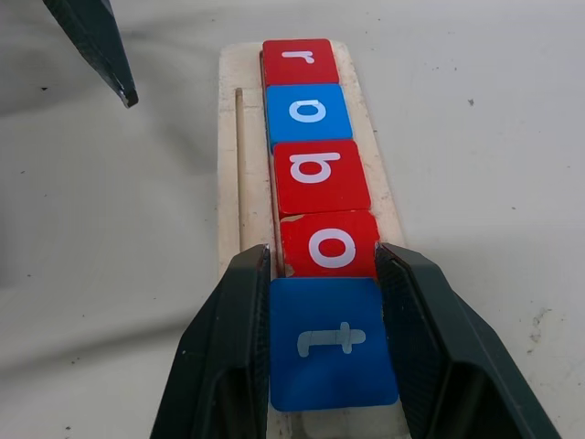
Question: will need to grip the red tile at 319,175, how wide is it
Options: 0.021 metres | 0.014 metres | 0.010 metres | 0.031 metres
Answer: 0.031 metres

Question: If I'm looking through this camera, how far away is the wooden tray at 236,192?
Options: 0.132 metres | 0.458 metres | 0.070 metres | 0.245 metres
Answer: 0.132 metres

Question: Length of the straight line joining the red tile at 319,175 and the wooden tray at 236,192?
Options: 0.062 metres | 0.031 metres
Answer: 0.031 metres

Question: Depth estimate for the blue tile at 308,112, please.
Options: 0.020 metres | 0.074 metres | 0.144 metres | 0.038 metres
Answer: 0.144 metres

